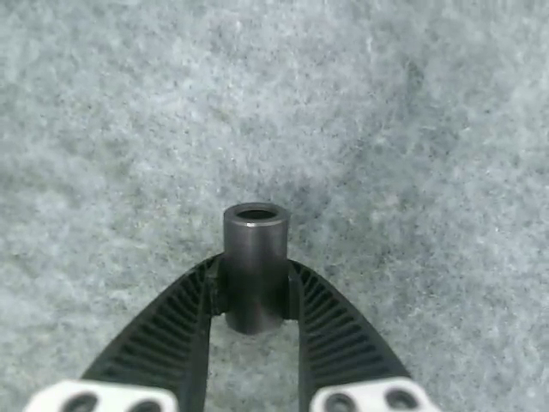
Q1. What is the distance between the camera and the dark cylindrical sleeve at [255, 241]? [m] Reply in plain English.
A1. The dark cylindrical sleeve at [255, 241] lies at roughly 0.108m from the camera.

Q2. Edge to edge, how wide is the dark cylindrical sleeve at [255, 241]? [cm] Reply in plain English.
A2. The dark cylindrical sleeve at [255, 241] has a width of 1.9cm.

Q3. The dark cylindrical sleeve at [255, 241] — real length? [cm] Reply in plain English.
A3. At full length, the dark cylindrical sleeve at [255, 241] measures close to 3.9cm.

